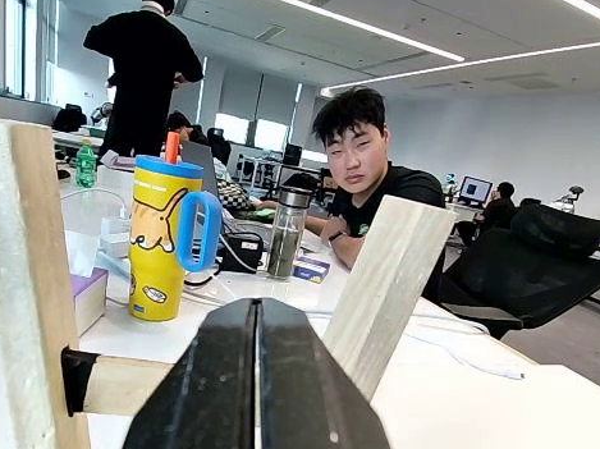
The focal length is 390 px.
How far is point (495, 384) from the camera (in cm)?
54.0
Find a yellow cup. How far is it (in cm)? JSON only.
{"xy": [169, 197], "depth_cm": 45.4}
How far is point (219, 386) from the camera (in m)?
0.06
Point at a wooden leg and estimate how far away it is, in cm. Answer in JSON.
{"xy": [9, 155], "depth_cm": 10.1}
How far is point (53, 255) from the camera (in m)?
0.12
